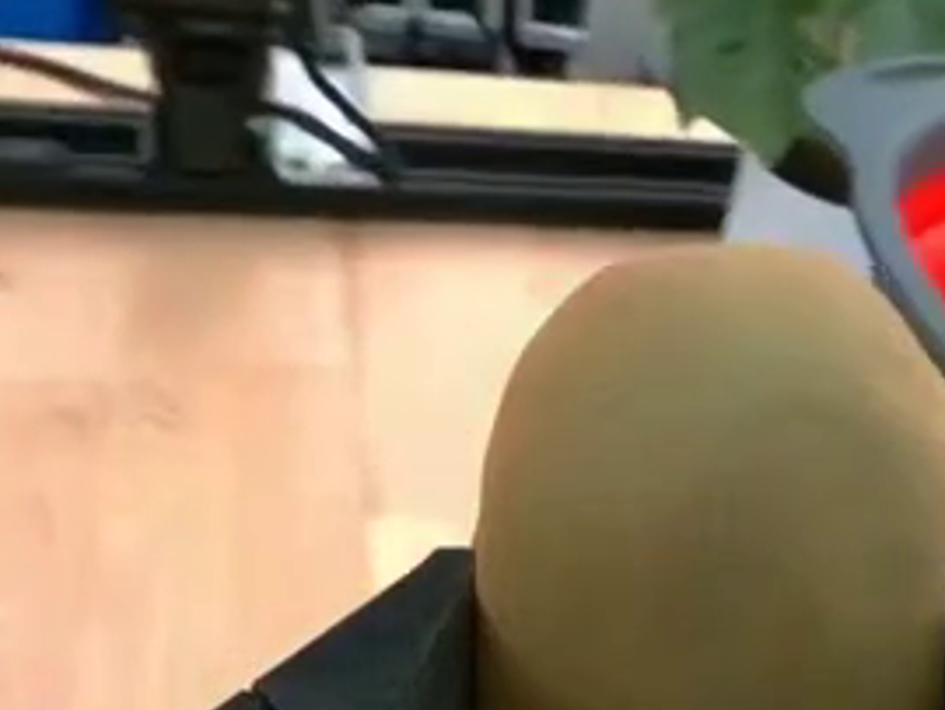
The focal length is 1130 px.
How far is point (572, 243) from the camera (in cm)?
59.6
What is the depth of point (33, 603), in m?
0.363
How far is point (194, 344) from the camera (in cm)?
47.9
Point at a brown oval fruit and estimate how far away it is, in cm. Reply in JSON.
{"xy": [719, 620], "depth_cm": 8.5}
